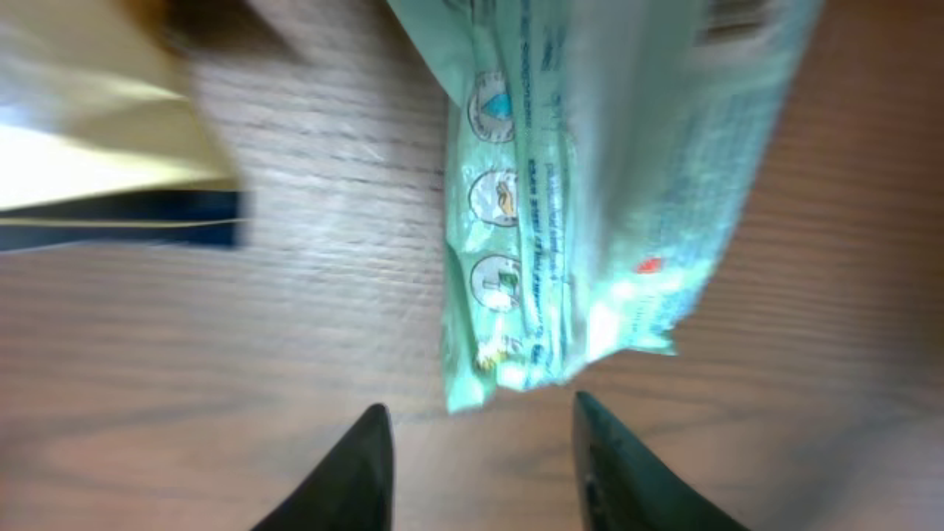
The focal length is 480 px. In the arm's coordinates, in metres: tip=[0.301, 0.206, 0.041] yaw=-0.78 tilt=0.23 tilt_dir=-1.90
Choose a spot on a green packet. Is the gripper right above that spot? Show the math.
Green packet: at (584, 251)
Going straight down, the gripper lands at: (457, 352)
Gap right in the picture ≈ 0.028 m
Gap up in the picture ≈ 0.026 m
Picture right, in the arm's axes = (cos(yaw), sin(yaw)) = (cos(-0.78), sin(-0.78)) = (0.711, -0.703)
Picture up, in the arm's axes = (-sin(yaw), cos(yaw)) = (0.703, 0.711)
Move = gap right × picture right + gap up × picture up = 0.028 × (0.711, -0.703) + 0.026 × (0.703, 0.711) = (0.038, -0.001) m
New position = tip + move = (0.301, 0.206) + (0.038, -0.001) = (0.339, 0.205) m
Length of the move = √(0.038² + (-0.001)²) = 0.038 m
Lined up (within 0.02 m)? 0.038 ≥ 0.02, so no
